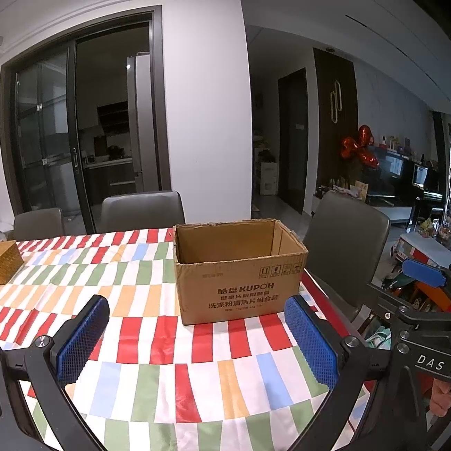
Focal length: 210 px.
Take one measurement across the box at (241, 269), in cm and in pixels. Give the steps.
Real size ≈ 20.0 cm
Edge pixels: (238, 220), (245, 317)
Apparent size = √((245 − 238)² + (317 − 220)²) = 97 px
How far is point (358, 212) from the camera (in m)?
0.63
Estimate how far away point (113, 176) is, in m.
3.22
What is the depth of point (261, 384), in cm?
26.0
